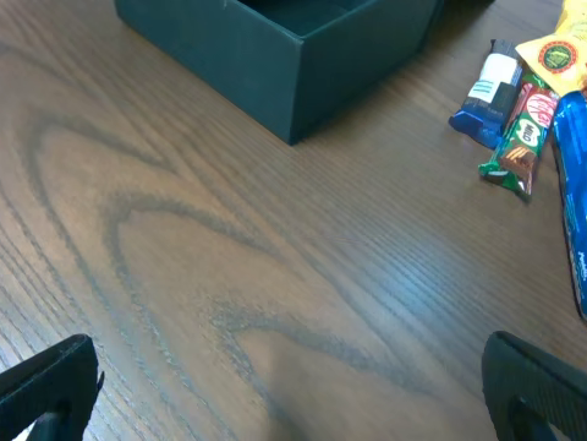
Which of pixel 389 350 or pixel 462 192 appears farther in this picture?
pixel 462 192

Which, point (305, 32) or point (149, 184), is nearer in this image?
point (149, 184)

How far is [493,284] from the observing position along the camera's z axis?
0.24 meters

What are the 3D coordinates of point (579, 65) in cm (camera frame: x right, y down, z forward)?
(23.2, -12.6, 32.4)

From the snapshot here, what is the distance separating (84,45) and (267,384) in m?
0.30

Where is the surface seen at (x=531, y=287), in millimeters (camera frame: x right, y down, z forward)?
(142, 40, 238)

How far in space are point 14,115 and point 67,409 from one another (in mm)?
258

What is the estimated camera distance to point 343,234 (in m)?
0.24

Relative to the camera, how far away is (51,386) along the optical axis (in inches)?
3.09

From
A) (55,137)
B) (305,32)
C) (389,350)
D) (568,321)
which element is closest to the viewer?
(389,350)

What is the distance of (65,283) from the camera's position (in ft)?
0.67

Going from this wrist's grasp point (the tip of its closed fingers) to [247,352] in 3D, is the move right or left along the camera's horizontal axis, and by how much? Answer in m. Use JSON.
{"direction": "left", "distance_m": 0.020}

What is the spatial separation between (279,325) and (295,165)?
0.364 feet

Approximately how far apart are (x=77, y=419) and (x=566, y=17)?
0.47 meters

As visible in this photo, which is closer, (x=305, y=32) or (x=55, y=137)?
(x=55, y=137)

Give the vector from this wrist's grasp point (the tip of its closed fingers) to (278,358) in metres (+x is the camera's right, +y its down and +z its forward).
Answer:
(-0.005, 0.034, 0.102)

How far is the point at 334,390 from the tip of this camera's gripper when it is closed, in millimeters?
111

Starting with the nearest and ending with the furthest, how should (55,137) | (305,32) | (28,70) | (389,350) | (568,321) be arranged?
1. (389,350)
2. (568,321)
3. (55,137)
4. (28,70)
5. (305,32)

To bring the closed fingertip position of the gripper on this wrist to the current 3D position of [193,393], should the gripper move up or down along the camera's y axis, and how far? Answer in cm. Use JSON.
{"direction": "down", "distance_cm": 4.6}

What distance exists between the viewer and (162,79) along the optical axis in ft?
1.00

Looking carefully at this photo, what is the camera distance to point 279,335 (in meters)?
0.20

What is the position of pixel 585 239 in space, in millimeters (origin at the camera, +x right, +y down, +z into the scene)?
(167, 11, 229)

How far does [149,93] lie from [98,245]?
131 mm

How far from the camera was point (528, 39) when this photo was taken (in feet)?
1.33

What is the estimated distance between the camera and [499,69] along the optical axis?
0.33 m

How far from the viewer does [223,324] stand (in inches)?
8.01

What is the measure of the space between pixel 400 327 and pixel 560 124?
20.4 centimetres
